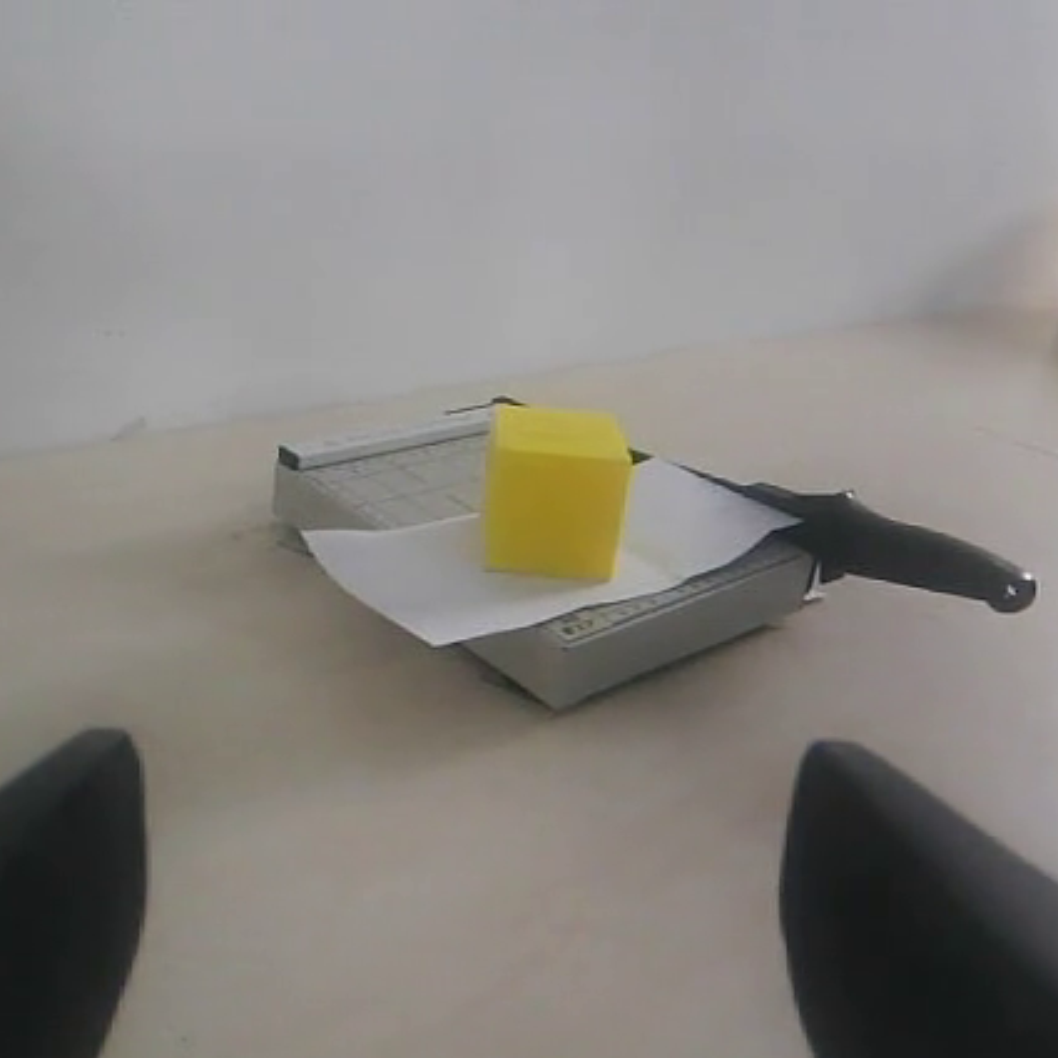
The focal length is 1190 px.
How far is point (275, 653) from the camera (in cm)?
53.7
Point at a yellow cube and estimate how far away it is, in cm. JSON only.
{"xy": [558, 466], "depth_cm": 53.1}
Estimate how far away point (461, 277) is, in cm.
84.8
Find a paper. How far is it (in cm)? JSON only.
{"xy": [685, 524], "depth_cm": 62.3}
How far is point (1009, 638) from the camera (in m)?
0.626
